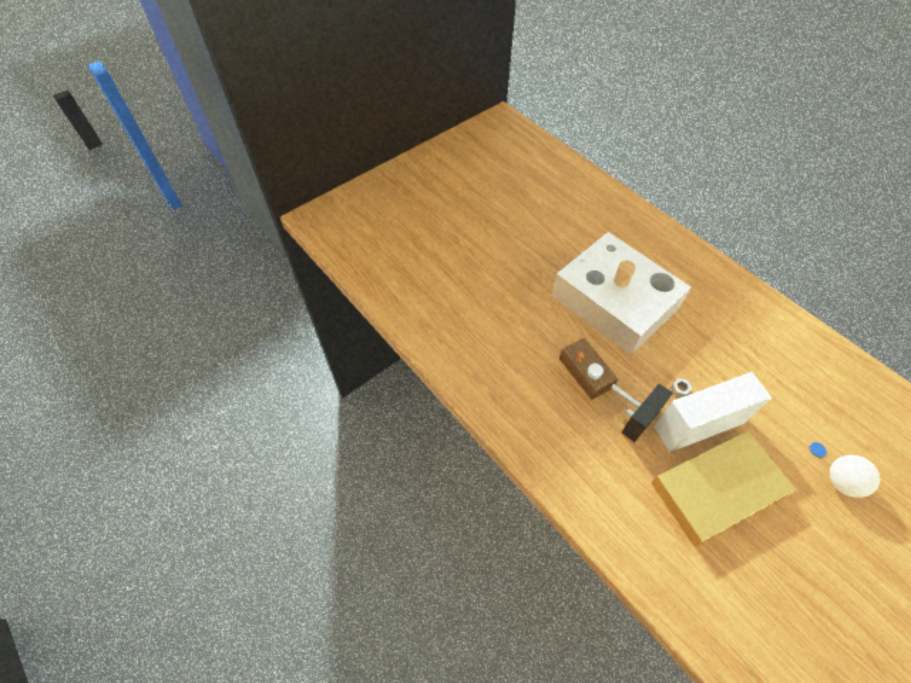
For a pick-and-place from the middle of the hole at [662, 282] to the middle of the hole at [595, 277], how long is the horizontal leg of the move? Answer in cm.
11.0
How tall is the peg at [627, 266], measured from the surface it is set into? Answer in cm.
3.6
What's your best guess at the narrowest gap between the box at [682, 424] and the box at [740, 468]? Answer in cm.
1.7
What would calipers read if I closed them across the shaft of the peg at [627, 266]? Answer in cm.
2.7
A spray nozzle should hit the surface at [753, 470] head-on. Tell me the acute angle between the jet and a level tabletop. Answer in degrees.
90
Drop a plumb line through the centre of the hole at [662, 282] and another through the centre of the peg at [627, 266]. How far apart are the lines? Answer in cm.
6.7
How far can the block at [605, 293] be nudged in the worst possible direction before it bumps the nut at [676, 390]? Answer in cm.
8.0
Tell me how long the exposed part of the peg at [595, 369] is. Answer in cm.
0.9
